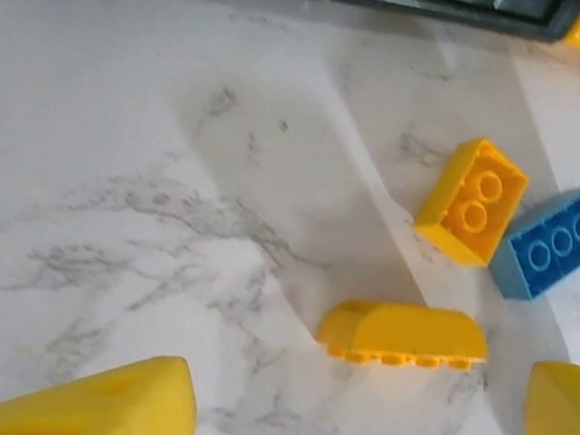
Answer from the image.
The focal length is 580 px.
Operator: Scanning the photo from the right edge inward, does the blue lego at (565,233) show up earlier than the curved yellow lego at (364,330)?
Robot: Yes.
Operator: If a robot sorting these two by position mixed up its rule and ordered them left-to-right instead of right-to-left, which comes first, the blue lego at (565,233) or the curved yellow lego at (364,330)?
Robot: The curved yellow lego.
